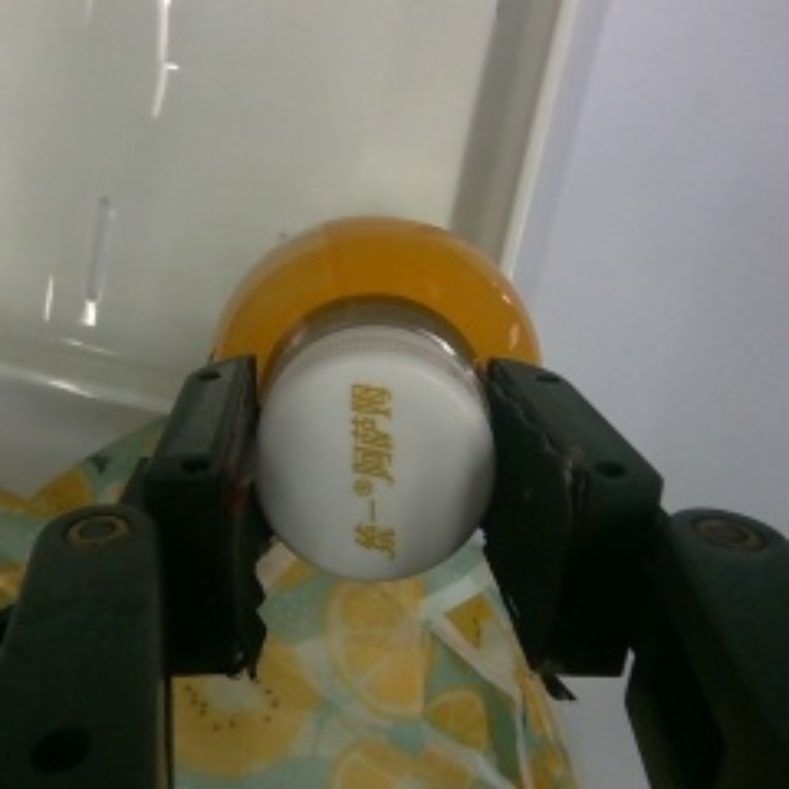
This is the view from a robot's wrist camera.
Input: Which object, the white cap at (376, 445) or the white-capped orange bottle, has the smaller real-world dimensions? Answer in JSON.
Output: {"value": "white cap"}
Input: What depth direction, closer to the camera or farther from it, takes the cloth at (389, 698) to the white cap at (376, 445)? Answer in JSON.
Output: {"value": "closer"}
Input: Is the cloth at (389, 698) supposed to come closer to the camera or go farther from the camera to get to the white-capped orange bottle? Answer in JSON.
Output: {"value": "closer"}
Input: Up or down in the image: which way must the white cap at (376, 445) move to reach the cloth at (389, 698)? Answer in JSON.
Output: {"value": "down"}
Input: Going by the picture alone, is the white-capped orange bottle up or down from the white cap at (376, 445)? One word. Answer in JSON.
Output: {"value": "up"}
